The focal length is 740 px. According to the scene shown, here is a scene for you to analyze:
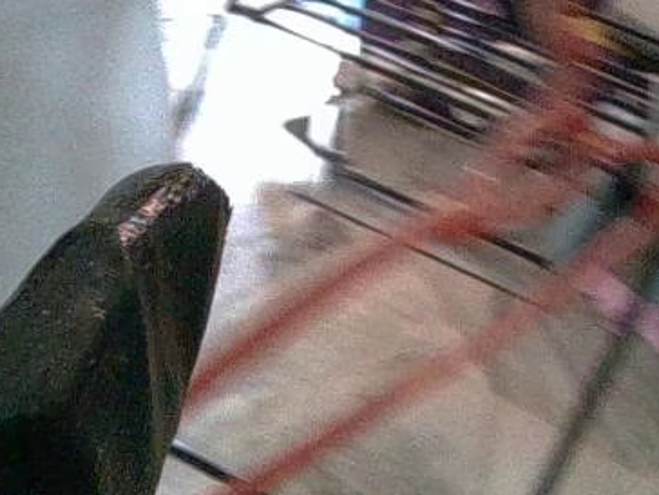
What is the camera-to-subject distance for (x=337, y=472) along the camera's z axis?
1000 mm

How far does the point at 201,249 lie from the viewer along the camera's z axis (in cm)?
9.1

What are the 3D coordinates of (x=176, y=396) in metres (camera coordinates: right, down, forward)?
(-0.018, 0.018, 0.092)

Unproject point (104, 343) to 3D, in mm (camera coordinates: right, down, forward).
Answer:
(-20, 9, 69)

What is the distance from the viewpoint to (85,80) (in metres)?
0.449

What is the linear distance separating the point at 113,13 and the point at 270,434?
0.706m

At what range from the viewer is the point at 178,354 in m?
0.089

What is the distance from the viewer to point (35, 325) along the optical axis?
69 mm

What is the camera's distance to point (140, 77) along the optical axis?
1.581 feet

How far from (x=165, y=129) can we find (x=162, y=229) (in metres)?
0.458

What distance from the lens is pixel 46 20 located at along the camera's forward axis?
404mm

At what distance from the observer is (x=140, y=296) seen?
7.3 cm

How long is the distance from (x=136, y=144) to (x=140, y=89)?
3.8cm

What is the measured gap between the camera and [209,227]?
3.74 inches

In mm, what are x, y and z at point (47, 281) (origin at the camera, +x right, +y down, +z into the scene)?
(-27, 3, 74)
